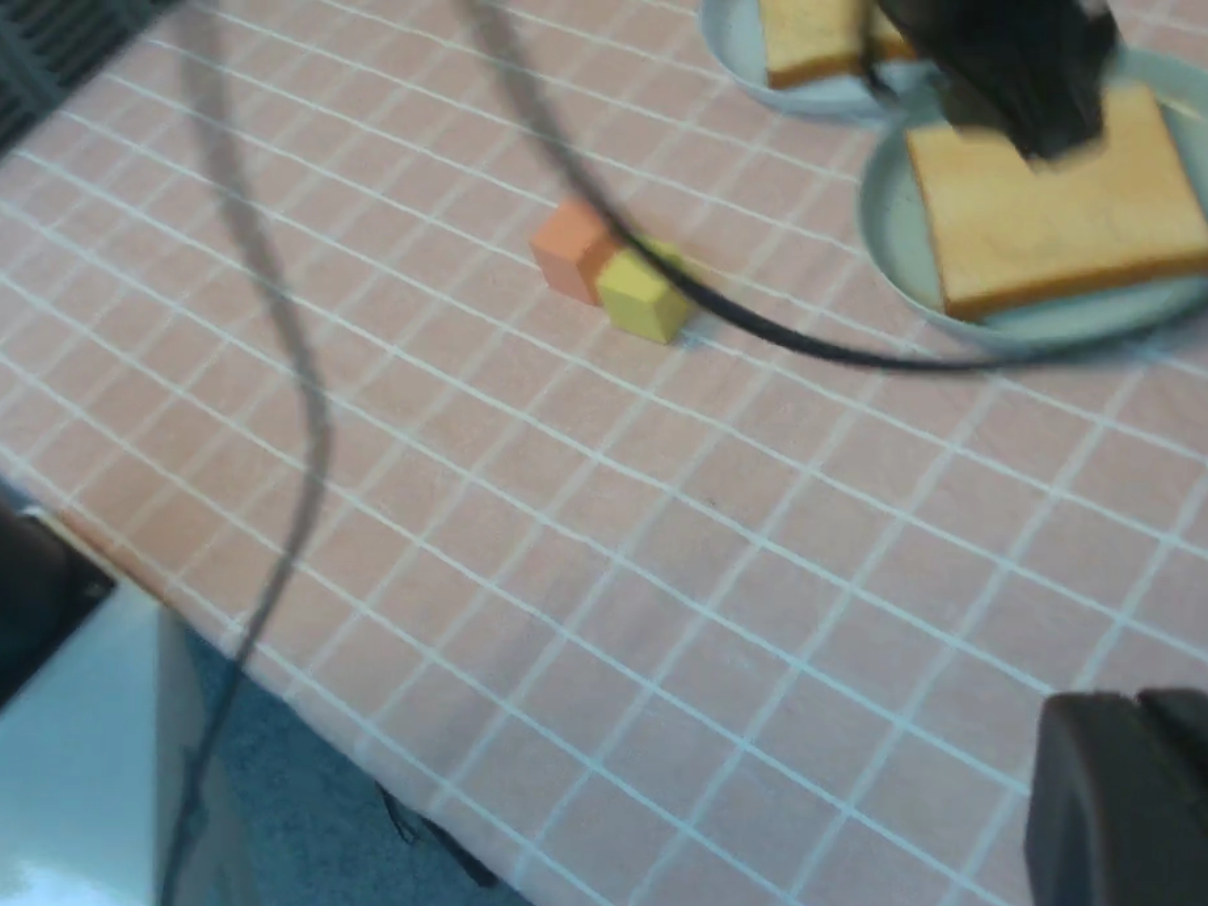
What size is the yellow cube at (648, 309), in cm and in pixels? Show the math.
Real span ≈ 4.8 cm
Endpoints: (603, 268), (676, 335)
Apparent span = √((676 − 603)² + (335 − 268)²) = 99 px
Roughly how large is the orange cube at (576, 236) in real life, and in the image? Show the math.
Real span ≈ 4.6 cm
Endpoints: (557, 291), (587, 205)
Apparent span = √((587 − 557)² + (291 − 205)²) = 91 px
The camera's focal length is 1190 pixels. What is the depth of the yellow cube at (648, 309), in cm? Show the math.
Distance = focal length × real span ÷ apparent span = 1190 × 4.8 ÷ 99 = 57.7 cm
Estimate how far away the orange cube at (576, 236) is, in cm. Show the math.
Distance = focal length × real span ÷ apparent span = 1190 × 4.6 ÷ 91 = 60.2 cm
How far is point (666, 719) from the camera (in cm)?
49.1
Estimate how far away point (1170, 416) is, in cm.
50.2
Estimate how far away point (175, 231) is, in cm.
74.5
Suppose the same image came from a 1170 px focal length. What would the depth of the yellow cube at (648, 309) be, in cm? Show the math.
Distance = focal length × real span ÷ apparent span = 1170 × 4.8 ÷ 99 = 56.7 cm
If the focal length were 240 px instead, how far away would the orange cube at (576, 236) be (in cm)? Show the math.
Distance = focal length × real span ÷ apparent span = 240 × 4.6 ÷ 91 = 12.1 cm
